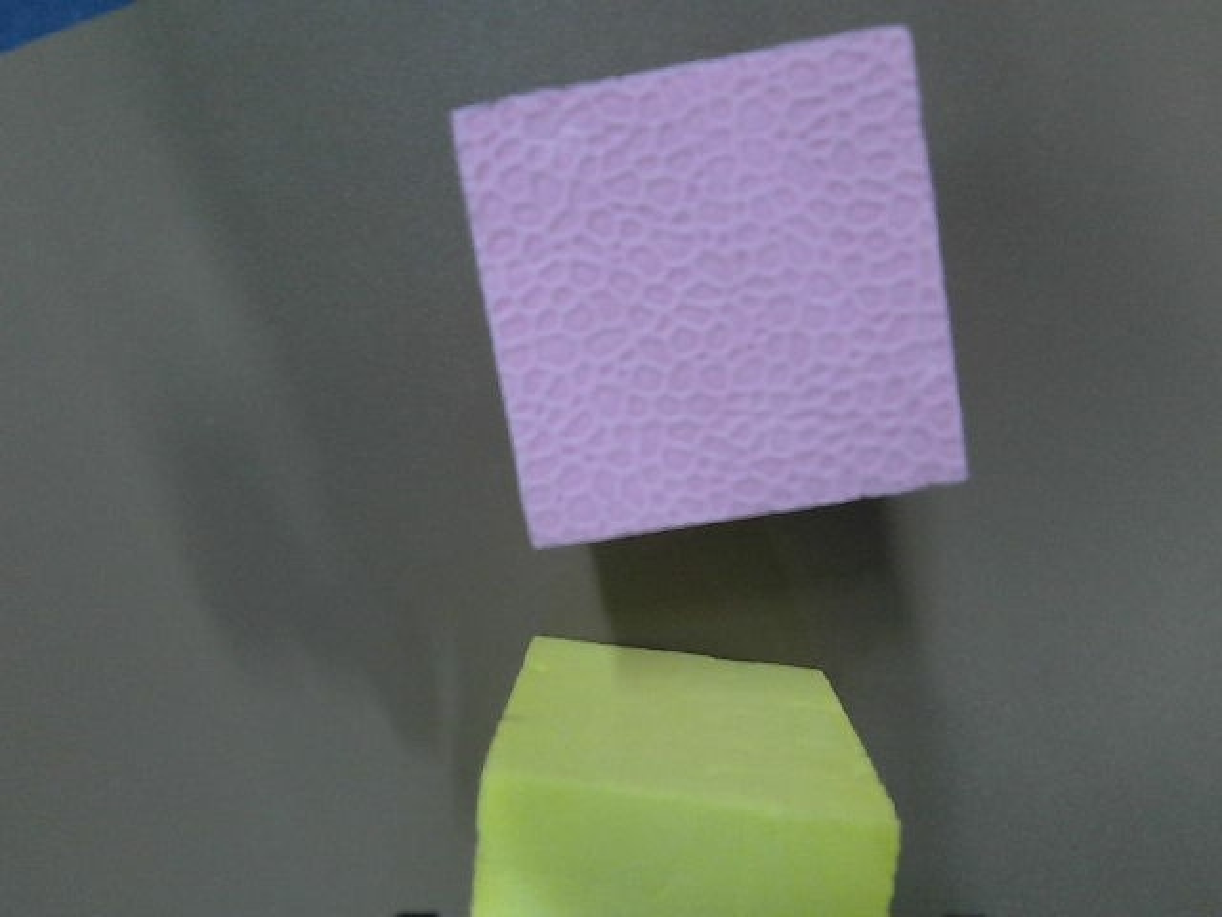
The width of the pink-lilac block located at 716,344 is 61 millimetres.
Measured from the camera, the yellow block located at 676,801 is 128 millimetres away.
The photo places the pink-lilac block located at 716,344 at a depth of 120 millimetres.
